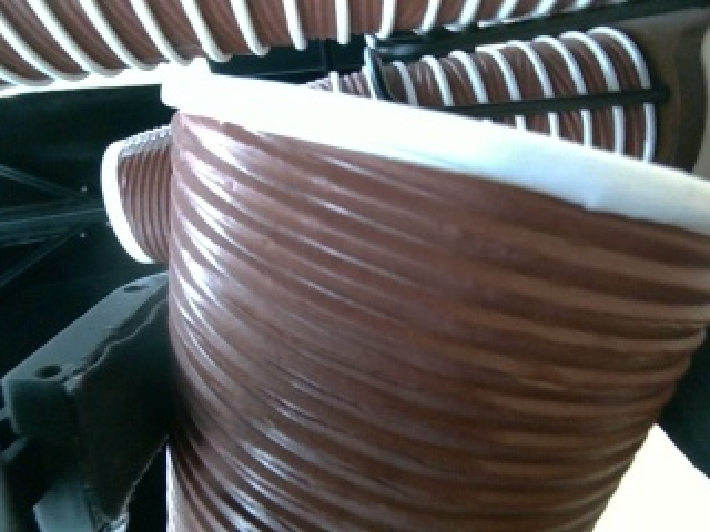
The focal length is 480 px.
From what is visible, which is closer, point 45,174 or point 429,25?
point 429,25

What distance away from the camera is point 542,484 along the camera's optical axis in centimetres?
6.0

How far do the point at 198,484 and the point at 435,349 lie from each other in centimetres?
4.2

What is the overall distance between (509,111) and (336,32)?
0.07m

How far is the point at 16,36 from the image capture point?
148 mm

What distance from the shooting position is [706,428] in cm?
7.2

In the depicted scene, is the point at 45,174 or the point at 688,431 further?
the point at 45,174

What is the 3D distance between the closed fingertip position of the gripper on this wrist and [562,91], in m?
0.13

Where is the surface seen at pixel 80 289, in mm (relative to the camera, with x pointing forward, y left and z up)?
(1365, 767, -65)

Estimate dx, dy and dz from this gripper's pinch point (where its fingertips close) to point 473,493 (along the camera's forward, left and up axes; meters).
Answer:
(-0.054, -0.003, -0.021)

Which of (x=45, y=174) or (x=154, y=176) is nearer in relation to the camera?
(x=154, y=176)

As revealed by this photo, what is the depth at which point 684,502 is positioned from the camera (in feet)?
0.79

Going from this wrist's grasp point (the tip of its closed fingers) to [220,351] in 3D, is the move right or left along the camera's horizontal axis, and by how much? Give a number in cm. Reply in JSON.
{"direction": "left", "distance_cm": 2.8}

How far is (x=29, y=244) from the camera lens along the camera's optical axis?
4.616 ft

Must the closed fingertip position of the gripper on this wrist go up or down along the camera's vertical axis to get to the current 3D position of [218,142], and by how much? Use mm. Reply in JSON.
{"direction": "up", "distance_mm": 20}

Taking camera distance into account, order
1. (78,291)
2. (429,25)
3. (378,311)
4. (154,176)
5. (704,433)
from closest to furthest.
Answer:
(378,311)
(704,433)
(429,25)
(154,176)
(78,291)

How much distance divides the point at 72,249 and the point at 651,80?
156.3cm

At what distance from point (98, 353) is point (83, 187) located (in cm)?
158.2

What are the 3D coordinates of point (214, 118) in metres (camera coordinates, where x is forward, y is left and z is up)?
(0.054, 0.016, 0.016)

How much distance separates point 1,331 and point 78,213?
0.37m

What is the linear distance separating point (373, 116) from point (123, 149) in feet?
0.68

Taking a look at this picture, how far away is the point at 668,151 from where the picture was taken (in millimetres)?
197

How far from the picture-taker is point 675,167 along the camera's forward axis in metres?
0.20

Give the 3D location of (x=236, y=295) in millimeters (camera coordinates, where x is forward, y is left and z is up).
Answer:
(57, 14, -3)

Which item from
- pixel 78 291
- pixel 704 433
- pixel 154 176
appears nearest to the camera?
pixel 704 433

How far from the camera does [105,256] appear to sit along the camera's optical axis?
1.42m

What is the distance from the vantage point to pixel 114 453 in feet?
0.22
